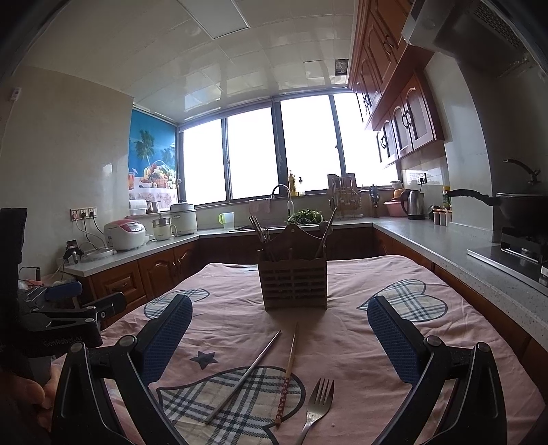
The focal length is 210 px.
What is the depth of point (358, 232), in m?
1.458
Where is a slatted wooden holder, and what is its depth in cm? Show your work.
Pixel: (293, 286)
Edge pixels: (291, 224), (293, 307)
Apparent size = √((293 - 291)² + (307 - 224)²) = 83 px
Physical size ≈ 19.0 cm
Depth = focal length · physical size / apparent size = 210 · 19.0 / 83 = 48.1 cm
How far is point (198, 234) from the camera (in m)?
1.819
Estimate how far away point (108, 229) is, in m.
1.147
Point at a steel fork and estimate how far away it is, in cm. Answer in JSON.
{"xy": [317, 409], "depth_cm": 17.8}
